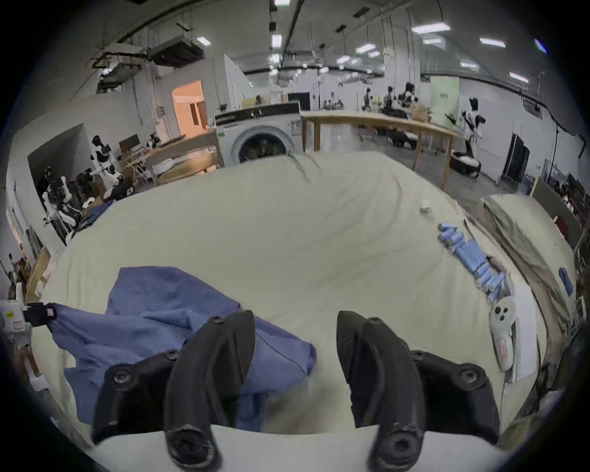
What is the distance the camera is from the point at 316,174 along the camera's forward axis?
1.874 ft

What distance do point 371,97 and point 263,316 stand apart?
695.5 cm

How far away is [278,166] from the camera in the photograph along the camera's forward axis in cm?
67.4

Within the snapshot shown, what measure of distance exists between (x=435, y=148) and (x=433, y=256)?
15.863ft

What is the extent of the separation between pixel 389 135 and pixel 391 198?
407.0 centimetres

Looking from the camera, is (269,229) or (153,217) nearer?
(269,229)

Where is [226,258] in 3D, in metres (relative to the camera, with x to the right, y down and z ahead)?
(-0.132, 0.044, 0.317)

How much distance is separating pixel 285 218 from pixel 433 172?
293.9cm

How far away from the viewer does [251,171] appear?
658mm

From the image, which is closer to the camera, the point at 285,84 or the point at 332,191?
the point at 332,191

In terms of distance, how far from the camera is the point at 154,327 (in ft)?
0.657

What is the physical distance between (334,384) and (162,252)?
1.421ft

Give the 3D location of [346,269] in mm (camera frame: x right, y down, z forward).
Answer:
(86, 56, 279)

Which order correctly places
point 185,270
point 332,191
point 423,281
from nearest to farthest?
point 423,281 → point 185,270 → point 332,191

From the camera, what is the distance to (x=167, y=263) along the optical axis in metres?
0.315

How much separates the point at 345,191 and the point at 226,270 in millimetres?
371

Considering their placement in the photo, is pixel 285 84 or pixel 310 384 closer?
pixel 310 384

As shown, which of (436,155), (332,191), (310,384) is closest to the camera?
(310,384)

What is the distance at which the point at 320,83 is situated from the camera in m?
5.362

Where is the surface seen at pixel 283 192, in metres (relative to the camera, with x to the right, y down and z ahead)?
(-0.034, -0.124, 0.491)

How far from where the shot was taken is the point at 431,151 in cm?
305.0

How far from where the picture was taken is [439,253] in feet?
0.926

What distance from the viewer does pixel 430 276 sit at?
9.73 inches
